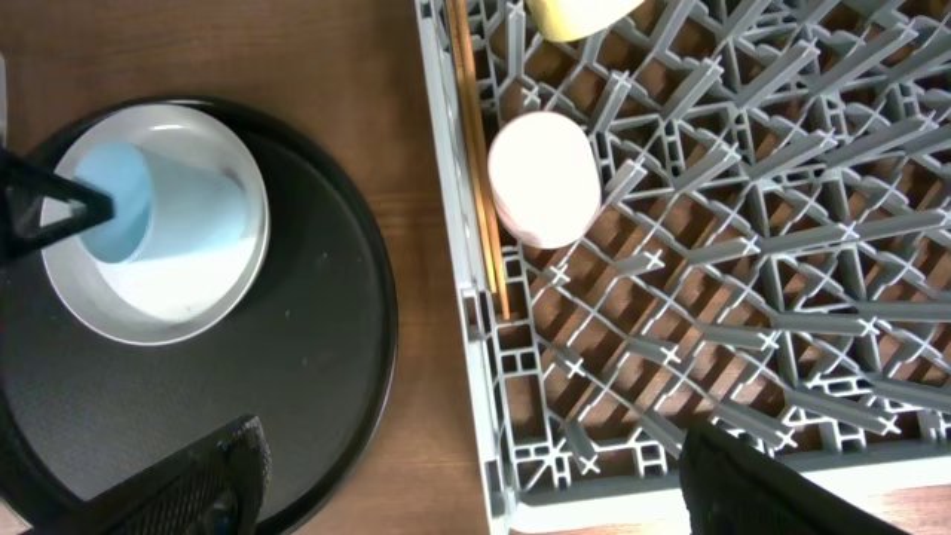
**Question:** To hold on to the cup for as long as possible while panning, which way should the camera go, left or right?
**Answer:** Left.

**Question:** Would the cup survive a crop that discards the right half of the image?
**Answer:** Yes.

